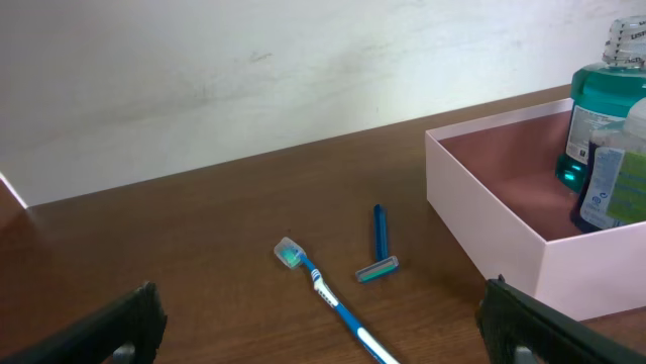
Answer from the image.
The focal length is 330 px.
How far forward must the end effector still travel before its fingertips draw level with the blue toothbrush at column 290, row 253 in centimeters? 21.4 centimeters
How far does the hand need to go straight ahead to be even with the teal mouthwash bottle at column 609, row 82 in centimeters? 23.2 centimeters
From the jaws, how far left or right is the blue toothbrush at column 290, row 253 in centimeters? left by 3.6 centimeters
Exercise: find the lateral displacement from the fingertips to the teal mouthwash bottle at column 609, row 82. (in centimeters) right by 25.7 centimeters
According to the camera on the gripper, do we move up or down to point at the teal mouthwash bottle at column 609, row 82? up
